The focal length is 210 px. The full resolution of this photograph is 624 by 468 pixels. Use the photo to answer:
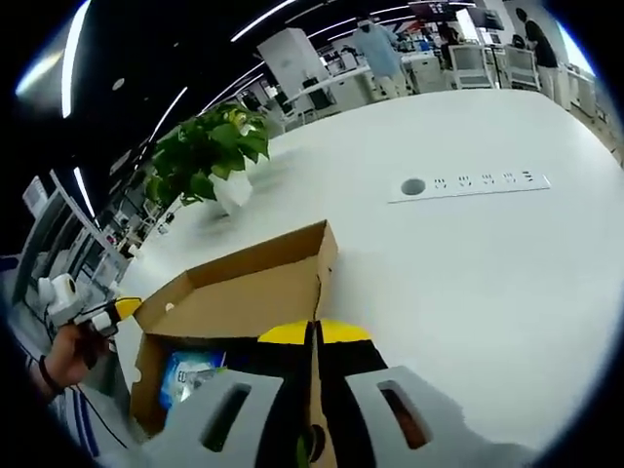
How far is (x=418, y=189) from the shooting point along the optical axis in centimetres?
27.8

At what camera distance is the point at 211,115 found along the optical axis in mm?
386

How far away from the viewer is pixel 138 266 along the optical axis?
80.7cm

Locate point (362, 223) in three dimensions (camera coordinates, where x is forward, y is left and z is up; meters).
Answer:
(0.289, -0.070, 0.009)

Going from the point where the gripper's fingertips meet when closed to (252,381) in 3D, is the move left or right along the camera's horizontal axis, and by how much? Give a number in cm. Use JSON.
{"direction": "left", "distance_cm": 3.2}

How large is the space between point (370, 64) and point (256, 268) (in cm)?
257.7

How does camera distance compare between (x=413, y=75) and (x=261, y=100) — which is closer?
(x=413, y=75)

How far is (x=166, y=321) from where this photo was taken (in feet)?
0.763

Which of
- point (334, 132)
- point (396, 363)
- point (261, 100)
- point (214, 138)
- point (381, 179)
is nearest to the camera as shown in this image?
point (396, 363)

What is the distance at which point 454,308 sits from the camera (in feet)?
0.503

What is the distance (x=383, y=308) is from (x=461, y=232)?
0.131 meters

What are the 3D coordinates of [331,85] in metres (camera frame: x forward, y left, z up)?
(2.389, -0.268, 2.061)

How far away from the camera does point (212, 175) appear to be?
1.397 feet

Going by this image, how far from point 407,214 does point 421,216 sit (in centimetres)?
2.2

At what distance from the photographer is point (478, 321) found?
0.131 metres

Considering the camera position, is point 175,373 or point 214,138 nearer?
point 175,373

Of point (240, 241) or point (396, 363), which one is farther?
point (240, 241)

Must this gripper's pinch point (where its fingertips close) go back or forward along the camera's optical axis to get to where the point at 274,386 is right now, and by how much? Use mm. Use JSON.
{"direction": "back", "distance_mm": 76}

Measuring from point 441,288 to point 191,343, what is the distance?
0.287 m

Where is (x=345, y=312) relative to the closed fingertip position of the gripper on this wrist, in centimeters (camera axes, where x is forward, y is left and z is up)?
(8.3, -2.4, -3.5)

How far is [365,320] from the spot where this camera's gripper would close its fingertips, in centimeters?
8.7

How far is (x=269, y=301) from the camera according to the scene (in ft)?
0.667

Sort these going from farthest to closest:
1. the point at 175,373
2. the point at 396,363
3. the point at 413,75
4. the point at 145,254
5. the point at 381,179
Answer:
the point at 413,75, the point at 145,254, the point at 381,179, the point at 175,373, the point at 396,363

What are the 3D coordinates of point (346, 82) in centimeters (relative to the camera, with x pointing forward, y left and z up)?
(228.2, -46.3, 204.6)

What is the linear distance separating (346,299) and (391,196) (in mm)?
172

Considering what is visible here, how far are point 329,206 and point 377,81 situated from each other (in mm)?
2481

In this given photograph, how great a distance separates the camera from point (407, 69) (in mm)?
1755
